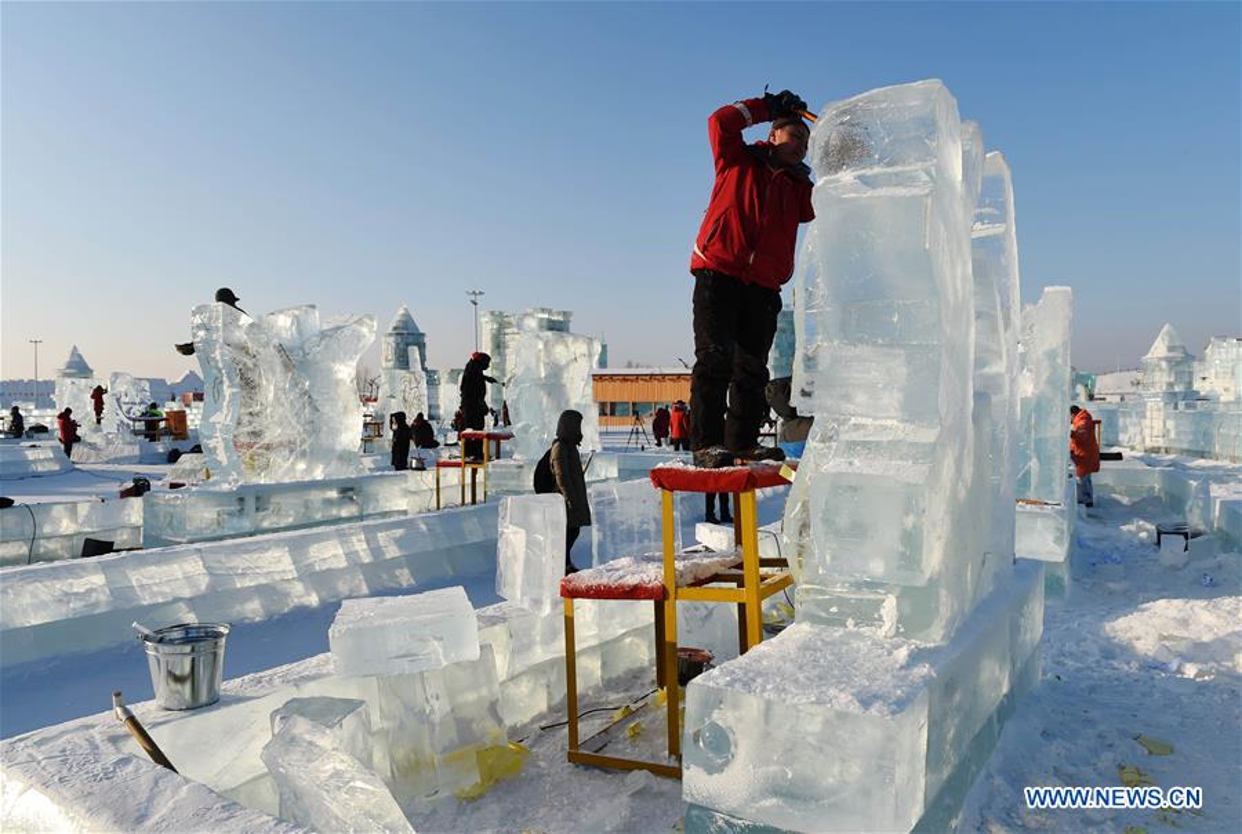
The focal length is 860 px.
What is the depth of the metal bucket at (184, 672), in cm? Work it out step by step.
Edge pixels: (139, 635), (228, 634)
Real span: about 29.6 cm
Apparent span = sqrt((228 - 139)^2 + (635 - 634)^2) = 89 px
Distance from the camera = focal length * real span / apparent span = 860 * 29.6 / 89 = 286.0 cm
